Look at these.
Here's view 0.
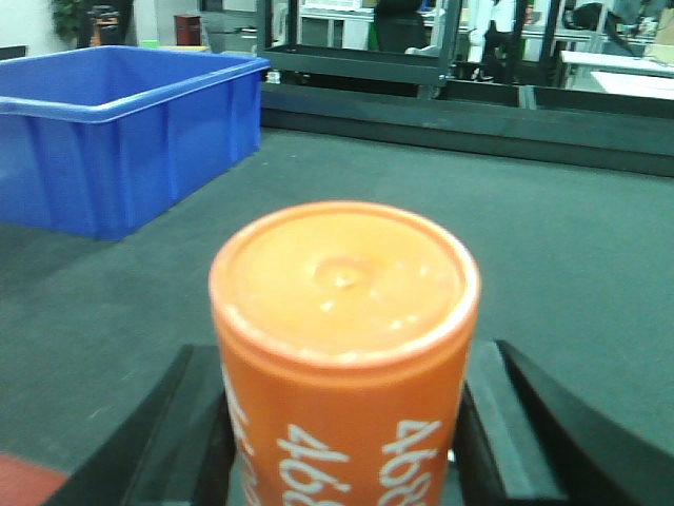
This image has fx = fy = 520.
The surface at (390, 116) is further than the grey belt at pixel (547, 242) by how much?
14.6 in

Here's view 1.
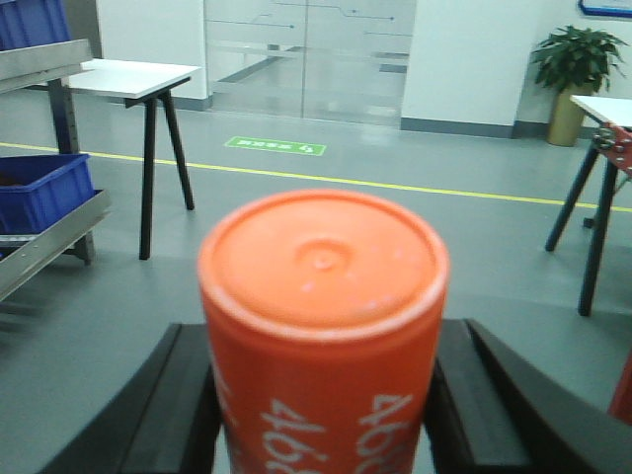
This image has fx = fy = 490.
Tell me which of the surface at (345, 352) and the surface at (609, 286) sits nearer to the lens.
the surface at (345, 352)

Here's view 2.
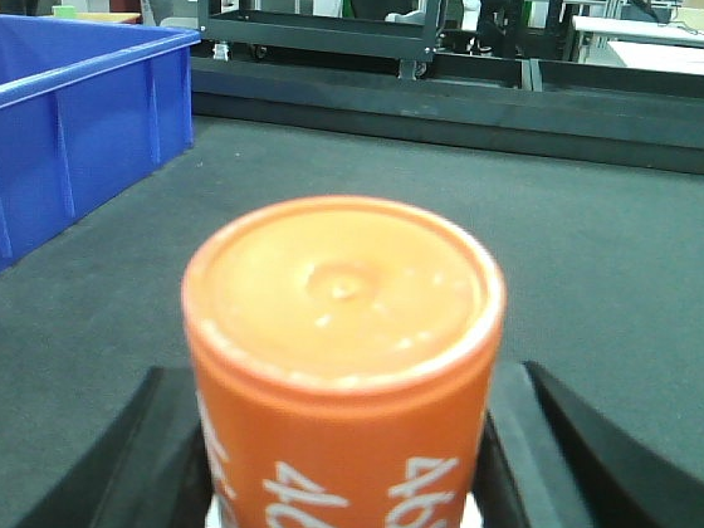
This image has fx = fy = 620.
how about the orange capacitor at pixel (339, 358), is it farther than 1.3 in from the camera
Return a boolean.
true

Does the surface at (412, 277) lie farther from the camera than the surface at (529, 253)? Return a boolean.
false

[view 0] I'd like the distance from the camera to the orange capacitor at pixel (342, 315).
3.0 in

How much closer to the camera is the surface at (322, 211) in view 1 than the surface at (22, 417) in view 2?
13.5 in

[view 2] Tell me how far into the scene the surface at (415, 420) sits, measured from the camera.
3.0 in

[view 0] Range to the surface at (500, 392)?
3.6 in

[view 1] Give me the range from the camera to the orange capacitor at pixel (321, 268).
3.2 in

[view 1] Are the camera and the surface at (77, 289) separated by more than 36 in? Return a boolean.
true

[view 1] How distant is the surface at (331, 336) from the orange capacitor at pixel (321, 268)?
0.5 in

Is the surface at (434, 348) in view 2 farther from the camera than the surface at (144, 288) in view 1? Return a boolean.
false

